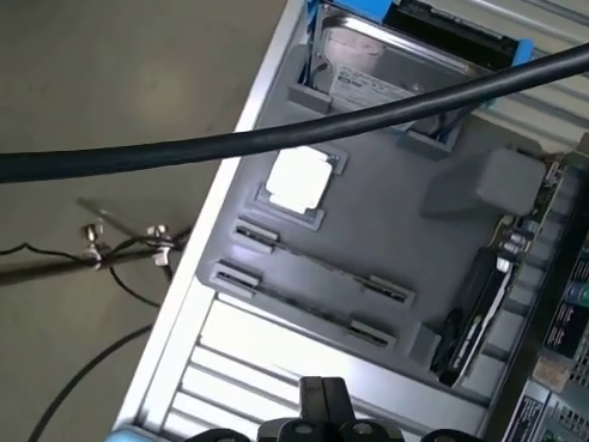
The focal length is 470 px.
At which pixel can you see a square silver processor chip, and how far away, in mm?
[297,177], 360 mm

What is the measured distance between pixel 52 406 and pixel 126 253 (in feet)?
0.78

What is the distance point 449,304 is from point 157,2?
121.4 centimetres

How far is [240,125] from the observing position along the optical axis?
37.9 cm

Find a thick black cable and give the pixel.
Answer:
[144, 155]

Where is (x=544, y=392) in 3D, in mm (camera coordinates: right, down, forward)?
(189, 130, 359)

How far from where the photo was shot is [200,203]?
1.23 metres

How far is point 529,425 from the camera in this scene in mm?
357

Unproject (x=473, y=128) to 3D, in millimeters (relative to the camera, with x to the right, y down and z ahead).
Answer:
(143, -74, 377)

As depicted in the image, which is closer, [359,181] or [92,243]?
[359,181]

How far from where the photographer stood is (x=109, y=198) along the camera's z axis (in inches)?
48.41

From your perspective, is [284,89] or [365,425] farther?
[284,89]

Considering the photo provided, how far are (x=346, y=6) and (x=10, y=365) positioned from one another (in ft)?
4.46

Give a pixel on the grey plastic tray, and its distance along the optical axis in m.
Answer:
(412, 225), 0.373 m

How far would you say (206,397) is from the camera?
37.9cm

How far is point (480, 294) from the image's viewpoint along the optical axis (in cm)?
29.9

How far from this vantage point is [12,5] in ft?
4.12

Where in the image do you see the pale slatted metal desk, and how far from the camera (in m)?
(247, 358), 0.380 m

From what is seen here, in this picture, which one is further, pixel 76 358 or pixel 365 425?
pixel 76 358

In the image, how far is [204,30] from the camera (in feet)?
4.11

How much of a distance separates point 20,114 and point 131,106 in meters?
0.30
